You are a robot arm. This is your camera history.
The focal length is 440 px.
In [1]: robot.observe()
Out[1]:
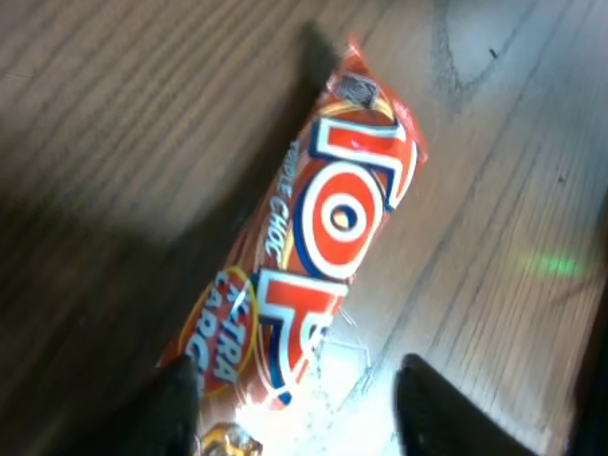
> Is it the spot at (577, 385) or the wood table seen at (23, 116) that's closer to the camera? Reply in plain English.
The wood table seen at (23, 116) is in front.
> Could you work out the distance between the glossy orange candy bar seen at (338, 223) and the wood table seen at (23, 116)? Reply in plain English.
Somewhere around 8.1 centimetres.
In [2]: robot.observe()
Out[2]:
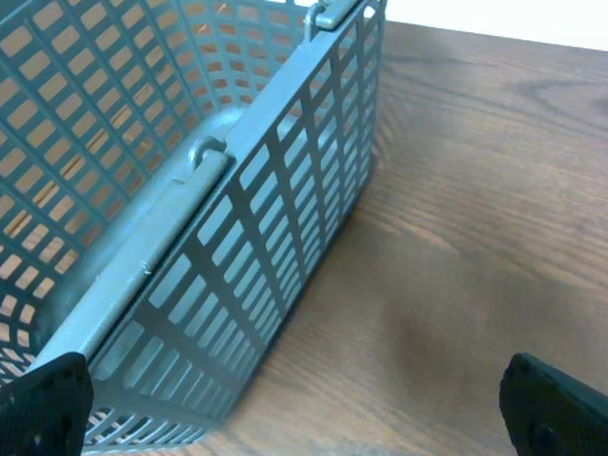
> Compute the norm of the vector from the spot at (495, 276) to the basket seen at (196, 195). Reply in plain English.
Somewhere around 34.0 centimetres.
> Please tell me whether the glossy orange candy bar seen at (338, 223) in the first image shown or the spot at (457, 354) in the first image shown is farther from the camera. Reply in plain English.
The spot at (457, 354) in the first image shown, it's more distant.
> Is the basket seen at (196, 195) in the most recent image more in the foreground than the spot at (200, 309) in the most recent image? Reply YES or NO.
YES
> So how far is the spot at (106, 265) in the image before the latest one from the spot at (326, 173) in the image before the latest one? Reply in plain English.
My estimate is 6.2 centimetres.
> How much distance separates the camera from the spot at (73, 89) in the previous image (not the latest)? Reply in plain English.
Approximately 10.7 centimetres.
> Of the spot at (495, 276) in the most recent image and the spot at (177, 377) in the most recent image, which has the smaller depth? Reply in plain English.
The spot at (177, 377) in the most recent image is the nearer one.
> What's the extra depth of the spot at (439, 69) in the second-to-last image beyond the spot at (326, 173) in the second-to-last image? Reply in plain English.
6.4 centimetres more distance.
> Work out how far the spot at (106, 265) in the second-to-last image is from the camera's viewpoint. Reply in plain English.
I'd estimate 11.0 centimetres.
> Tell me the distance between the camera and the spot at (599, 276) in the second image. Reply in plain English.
Its depth is about 40.0 centimetres.
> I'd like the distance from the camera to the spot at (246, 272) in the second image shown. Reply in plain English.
It's 26.4 centimetres away.
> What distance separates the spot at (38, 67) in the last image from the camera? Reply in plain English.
Somewhere near 36.3 centimetres.
